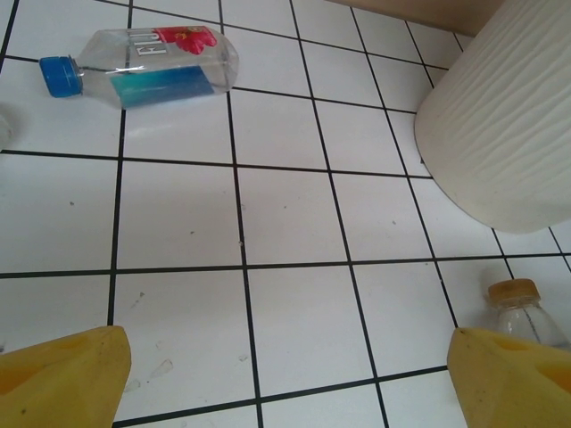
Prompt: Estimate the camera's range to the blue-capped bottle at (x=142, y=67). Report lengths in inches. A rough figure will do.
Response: 12 inches.

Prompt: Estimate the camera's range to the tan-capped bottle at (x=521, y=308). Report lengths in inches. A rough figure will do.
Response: 13 inches.

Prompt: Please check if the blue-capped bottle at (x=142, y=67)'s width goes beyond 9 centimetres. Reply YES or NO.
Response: NO.

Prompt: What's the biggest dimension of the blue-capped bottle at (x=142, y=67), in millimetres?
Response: 173 millimetres.

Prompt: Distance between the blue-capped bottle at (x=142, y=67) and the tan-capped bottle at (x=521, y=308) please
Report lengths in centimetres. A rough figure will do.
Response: 41 centimetres.

